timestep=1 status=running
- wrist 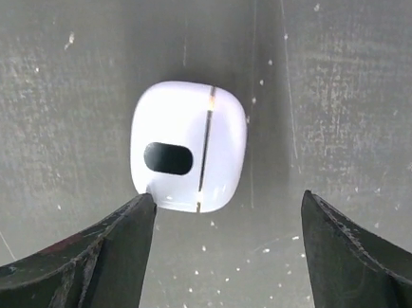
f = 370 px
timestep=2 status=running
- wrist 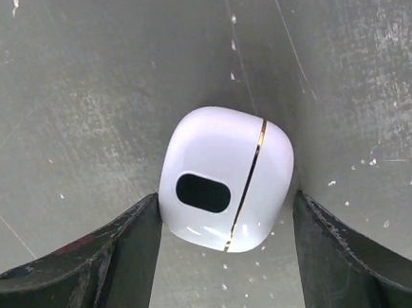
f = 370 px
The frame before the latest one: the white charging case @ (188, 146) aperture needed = 0.04 meters
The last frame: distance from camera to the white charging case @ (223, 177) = 0.13 meters
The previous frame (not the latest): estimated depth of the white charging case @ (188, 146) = 0.14 meters
